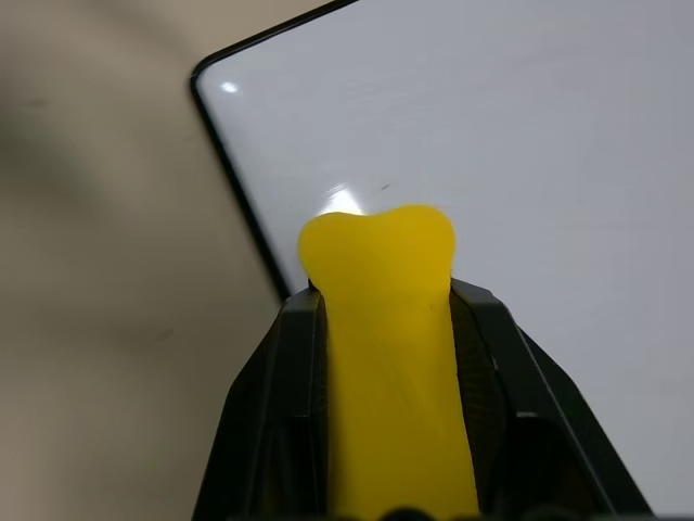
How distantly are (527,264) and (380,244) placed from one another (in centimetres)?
4.3

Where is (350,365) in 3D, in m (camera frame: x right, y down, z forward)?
(0.002, 0.021, 0.085)

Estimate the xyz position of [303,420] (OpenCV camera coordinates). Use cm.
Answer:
(-0.5, 2.3, 6.0)

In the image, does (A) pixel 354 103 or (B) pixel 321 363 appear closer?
(B) pixel 321 363

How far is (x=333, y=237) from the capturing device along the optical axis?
0.315 feet

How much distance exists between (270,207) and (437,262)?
0.169 ft

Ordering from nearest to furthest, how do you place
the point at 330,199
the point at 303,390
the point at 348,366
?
1. the point at 303,390
2. the point at 348,366
3. the point at 330,199

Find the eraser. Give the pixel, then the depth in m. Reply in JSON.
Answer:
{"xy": [386, 325], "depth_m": 0.088}

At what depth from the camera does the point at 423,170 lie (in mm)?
124

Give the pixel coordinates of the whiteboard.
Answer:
[519,141]

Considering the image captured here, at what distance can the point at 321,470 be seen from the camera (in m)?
0.064

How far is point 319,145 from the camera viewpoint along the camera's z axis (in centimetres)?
12.8

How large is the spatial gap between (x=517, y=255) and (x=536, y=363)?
0.165 ft

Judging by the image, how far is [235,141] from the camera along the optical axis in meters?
0.130

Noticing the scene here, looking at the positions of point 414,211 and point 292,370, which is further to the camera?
point 414,211

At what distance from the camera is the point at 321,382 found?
2.75 inches

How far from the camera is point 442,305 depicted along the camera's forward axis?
0.090 m

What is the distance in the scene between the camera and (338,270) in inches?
3.66

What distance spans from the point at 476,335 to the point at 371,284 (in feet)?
0.083
